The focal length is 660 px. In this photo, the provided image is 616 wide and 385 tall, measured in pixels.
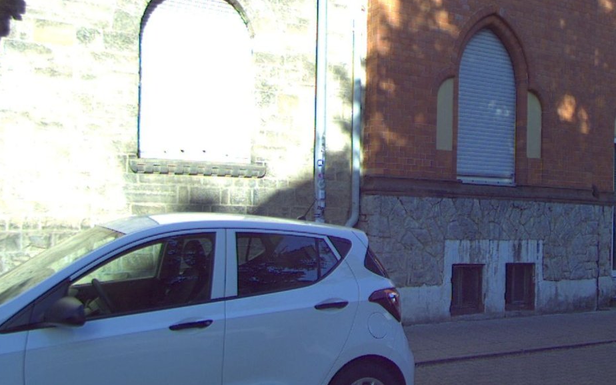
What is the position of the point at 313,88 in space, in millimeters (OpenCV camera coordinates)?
(80, -1236, 8165)

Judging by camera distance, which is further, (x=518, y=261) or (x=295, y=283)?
(x=518, y=261)

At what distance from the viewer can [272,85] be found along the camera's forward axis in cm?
812

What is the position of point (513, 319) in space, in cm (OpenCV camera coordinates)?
(279, 165, 871)

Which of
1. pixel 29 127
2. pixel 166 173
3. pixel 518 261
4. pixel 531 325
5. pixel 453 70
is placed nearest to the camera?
pixel 29 127

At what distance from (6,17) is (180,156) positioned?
7.08 feet

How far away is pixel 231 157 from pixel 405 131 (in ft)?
7.92

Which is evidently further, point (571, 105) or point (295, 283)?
point (571, 105)

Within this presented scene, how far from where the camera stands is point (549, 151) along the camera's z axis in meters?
9.98

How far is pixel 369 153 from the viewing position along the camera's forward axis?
8.50 m

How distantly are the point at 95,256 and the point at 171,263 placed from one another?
4.31ft

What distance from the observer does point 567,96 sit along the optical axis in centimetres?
1019

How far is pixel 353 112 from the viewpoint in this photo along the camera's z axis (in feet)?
28.1

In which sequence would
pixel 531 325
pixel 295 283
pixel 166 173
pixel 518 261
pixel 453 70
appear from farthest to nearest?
pixel 518 261, pixel 453 70, pixel 531 325, pixel 166 173, pixel 295 283

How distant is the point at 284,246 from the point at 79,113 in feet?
9.89

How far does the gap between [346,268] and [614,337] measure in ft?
16.9

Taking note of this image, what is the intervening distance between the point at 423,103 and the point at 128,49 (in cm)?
385

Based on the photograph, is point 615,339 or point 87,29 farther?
point 615,339

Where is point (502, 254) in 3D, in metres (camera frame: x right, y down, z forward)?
(2.85, 0.87, 9.41)

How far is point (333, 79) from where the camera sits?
8538 millimetres

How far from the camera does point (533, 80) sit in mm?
9813

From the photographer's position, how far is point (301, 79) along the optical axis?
27.3ft

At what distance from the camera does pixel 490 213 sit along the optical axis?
30.6ft
